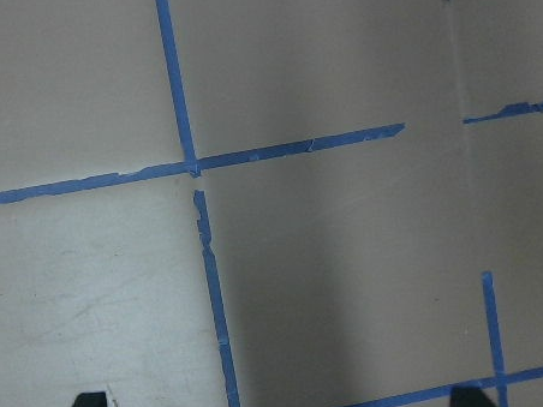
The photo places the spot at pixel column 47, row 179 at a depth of 45.8cm.
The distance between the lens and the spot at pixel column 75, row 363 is 47.4cm.
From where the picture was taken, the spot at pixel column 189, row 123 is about 46.8cm away.
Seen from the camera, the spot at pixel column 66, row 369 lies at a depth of 47.4cm.
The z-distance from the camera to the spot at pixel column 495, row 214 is 50.8cm.
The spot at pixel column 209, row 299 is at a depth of 48.4cm.
